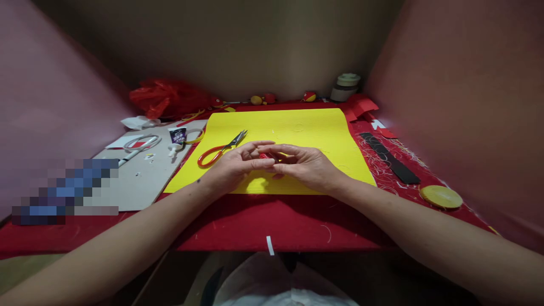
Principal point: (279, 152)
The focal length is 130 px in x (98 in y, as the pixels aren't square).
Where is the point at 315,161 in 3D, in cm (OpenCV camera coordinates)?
(4.6, 1.6, 17.2)

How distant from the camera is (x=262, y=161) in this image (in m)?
0.188

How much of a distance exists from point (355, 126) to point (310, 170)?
289 millimetres

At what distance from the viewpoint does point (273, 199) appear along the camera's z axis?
0.232m

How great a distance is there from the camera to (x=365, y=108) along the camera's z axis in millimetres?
367

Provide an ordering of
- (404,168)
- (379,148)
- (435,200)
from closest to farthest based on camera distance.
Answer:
(435,200), (404,168), (379,148)

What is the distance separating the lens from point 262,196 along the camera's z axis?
238 millimetres

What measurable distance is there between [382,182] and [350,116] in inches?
10.25

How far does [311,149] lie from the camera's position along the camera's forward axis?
0.181 m

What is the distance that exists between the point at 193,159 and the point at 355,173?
0.352m

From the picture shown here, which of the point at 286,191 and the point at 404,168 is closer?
the point at 286,191

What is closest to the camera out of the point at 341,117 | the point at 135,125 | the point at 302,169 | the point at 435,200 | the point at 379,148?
the point at 302,169

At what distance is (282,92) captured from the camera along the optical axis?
0.513 metres

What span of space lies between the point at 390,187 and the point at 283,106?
446 millimetres

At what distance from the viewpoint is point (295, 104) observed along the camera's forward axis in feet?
1.647

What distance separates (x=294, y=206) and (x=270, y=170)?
0.093 metres

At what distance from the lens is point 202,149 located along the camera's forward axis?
0.341 metres

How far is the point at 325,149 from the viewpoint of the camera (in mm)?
307

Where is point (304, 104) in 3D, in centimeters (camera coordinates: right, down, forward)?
(9.2, -23.4, 49.3)

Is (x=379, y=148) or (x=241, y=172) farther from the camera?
(x=379, y=148)

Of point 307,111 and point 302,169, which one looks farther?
point 307,111

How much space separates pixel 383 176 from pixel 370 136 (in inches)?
5.60

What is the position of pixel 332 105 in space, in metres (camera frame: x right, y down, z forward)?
(0.183, -0.215, 0.463)
